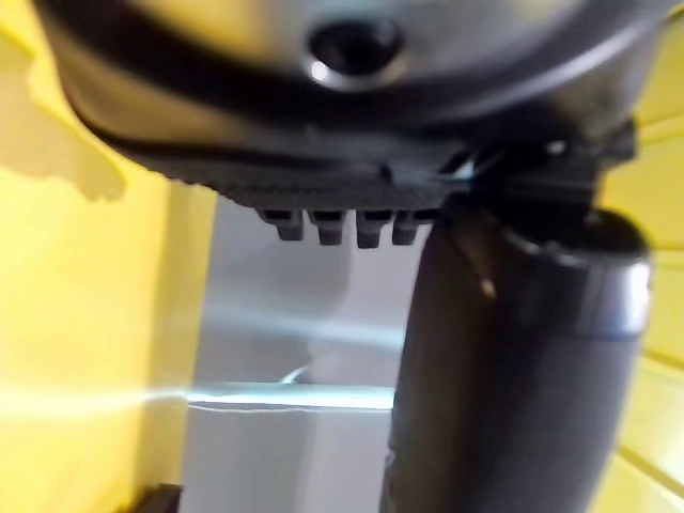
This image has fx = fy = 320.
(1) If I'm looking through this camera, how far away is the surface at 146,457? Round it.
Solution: 38 centimetres or so.
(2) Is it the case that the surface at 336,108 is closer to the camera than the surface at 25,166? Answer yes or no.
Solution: yes
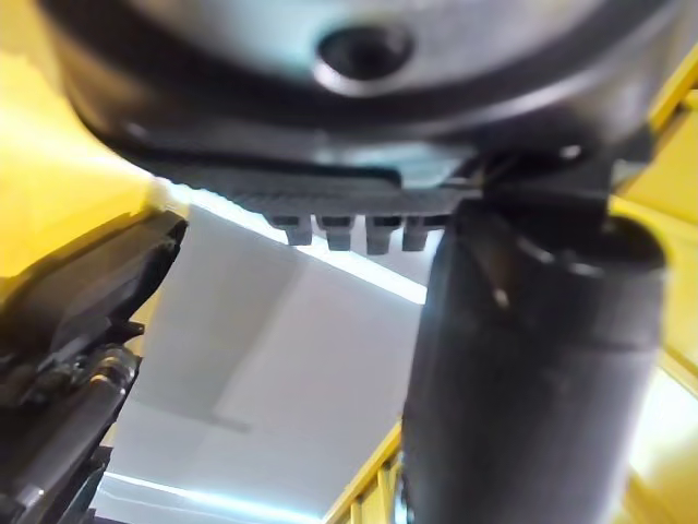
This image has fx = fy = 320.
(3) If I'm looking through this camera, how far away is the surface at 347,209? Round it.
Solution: 7 centimetres or so.
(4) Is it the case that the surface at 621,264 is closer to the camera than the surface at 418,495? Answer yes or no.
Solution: yes
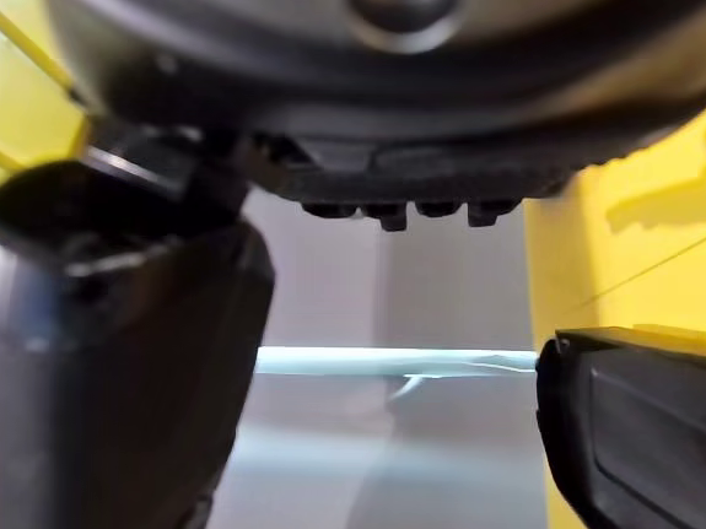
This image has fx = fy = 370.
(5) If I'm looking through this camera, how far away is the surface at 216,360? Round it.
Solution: 7 centimetres or so.
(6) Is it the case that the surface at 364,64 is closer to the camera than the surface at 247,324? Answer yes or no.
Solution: yes
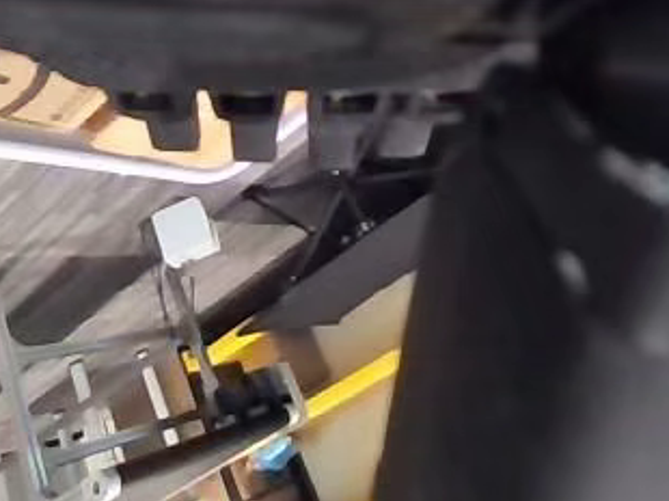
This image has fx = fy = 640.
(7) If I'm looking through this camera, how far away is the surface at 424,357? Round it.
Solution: 7 centimetres or so.
